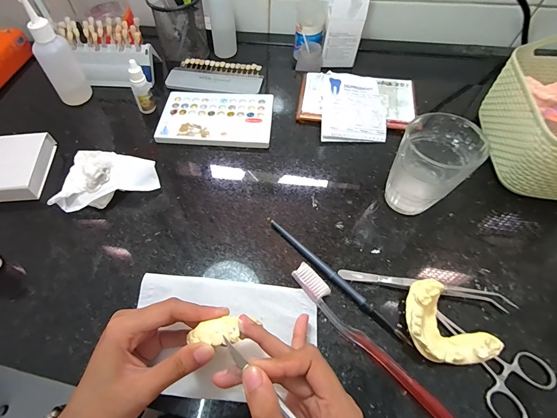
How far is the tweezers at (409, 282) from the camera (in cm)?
29.9
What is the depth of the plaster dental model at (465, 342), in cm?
27.0
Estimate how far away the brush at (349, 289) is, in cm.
31.4
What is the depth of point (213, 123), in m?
0.438
